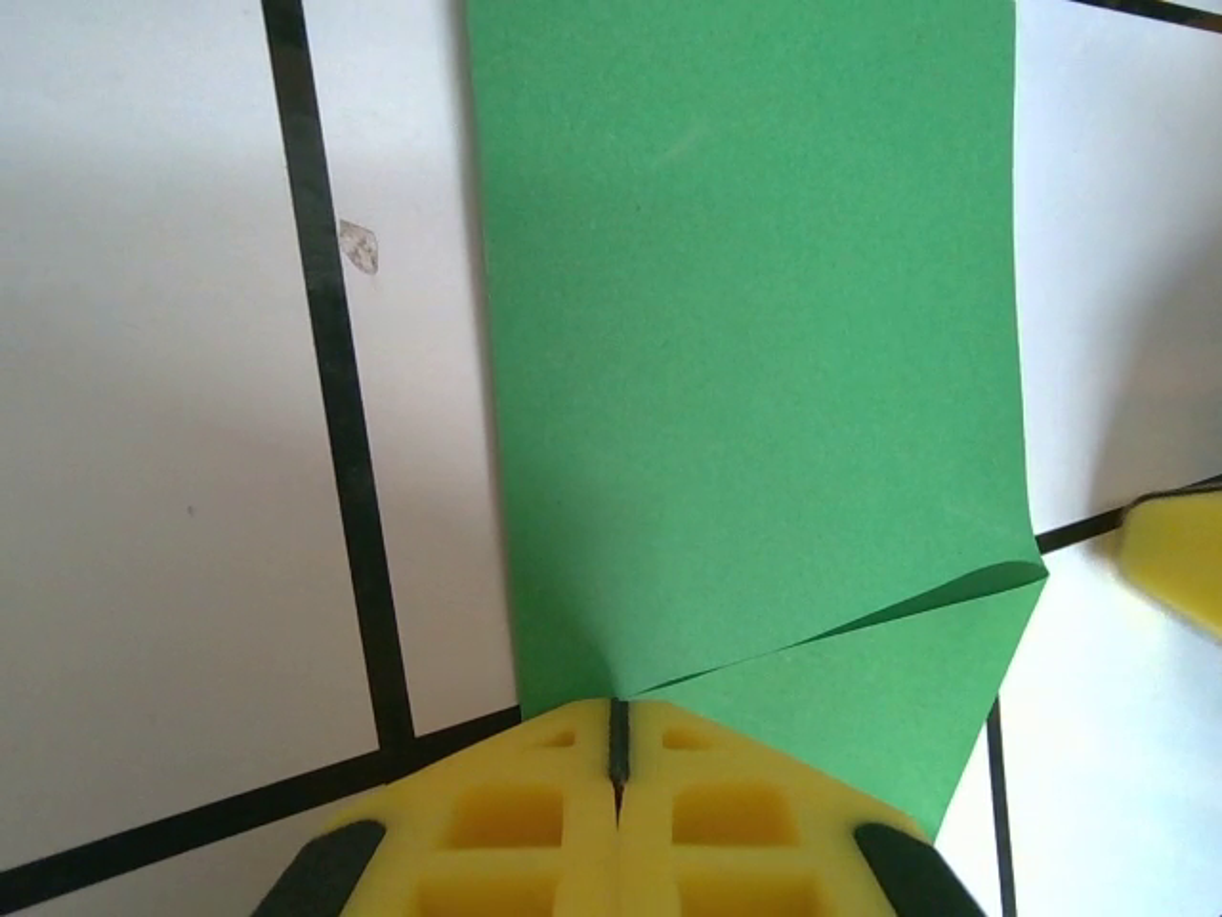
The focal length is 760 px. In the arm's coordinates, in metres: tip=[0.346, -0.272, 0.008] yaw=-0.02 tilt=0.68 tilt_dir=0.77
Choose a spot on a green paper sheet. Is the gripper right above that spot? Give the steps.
Green paper sheet: pixel (745, 201)
Where the gripper would land: (610, 732)
Error right in the picture ≈ 0.021 m
Error up in the picture ≈ 0.070 m
Picture right, in the arm's axes = (cos(yaw), sin(yaw)) = (cos(-0.02), sin(-0.02)) = (1.000, -0.020)
Picture up, in the arm's axes = (-sin(yaw), cos(yaw)) = (0.020, 1.000)
Move = error right × picture right + error up × picture up = 0.021 × (1.000, -0.020) + 0.070 × (0.020, 1.000) = (0.022, 0.070) m
Target = tip + move = (0.346, -0.272) + (0.022, 0.070) = (0.368, -0.202) m
Distance to move = √(0.022² + 0.070²) = 0.073 m
Lined up (within 0.02 m)? 0.073 ≥ 0.02, so no
